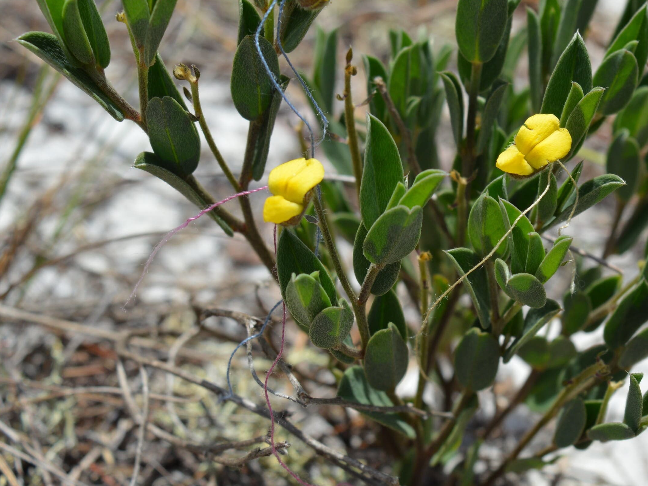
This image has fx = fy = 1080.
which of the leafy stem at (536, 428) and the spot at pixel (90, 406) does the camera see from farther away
The spot at pixel (90, 406).
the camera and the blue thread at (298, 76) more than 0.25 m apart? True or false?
False.
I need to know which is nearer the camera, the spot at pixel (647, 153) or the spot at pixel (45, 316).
The spot at pixel (647, 153).
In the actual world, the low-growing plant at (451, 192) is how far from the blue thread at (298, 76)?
0.041 m.
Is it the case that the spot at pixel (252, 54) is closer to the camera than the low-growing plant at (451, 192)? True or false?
True.
